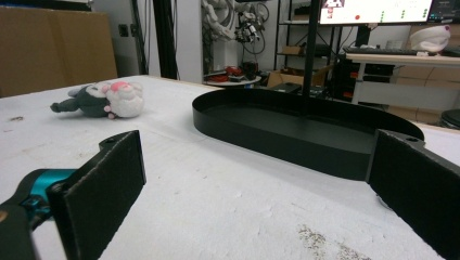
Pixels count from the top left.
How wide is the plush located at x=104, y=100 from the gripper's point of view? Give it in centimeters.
5.1 cm
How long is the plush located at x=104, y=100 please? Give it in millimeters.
140 mm
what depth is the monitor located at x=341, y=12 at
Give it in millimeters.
1500 mm
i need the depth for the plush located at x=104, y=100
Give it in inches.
14.1 in
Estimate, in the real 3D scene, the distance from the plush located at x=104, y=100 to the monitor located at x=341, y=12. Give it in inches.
63.7 in
